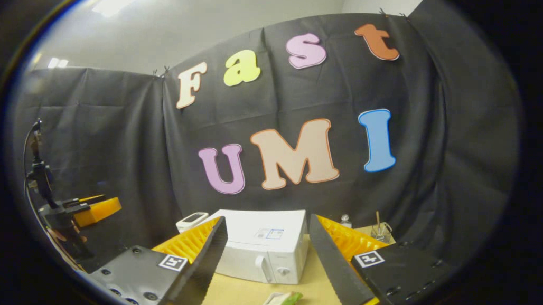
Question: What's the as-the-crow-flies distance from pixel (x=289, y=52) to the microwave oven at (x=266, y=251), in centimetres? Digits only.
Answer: 93.9

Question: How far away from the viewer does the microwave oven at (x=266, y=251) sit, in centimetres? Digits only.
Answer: 40.2

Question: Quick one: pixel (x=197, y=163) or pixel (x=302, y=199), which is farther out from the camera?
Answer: pixel (x=197, y=163)

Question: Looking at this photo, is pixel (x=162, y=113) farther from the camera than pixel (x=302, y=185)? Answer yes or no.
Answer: yes

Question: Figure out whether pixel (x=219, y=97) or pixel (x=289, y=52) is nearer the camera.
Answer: pixel (x=289, y=52)

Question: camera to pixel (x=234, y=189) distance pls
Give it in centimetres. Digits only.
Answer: 87.1

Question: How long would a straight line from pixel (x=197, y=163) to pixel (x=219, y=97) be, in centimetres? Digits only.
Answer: 45.4

